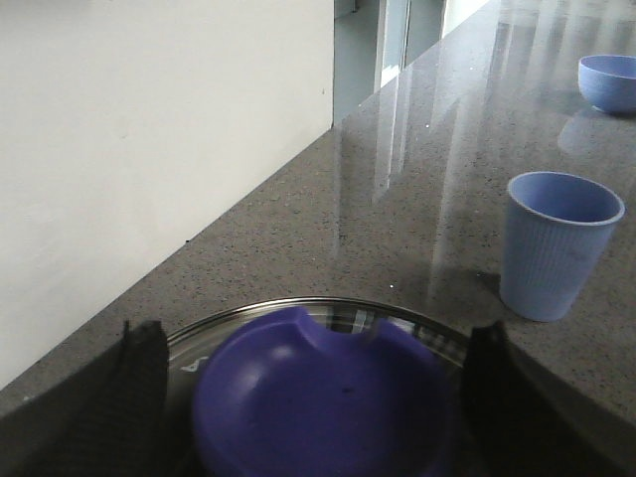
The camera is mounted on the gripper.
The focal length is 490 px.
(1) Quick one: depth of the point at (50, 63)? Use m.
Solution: 0.326 meters
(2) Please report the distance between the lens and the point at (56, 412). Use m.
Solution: 0.075 meters
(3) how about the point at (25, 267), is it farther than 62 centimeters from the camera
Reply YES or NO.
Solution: NO
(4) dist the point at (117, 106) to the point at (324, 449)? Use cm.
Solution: 34.0 centimeters
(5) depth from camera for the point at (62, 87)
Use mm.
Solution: 338 millimeters
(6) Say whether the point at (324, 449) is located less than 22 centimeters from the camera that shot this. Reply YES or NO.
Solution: YES
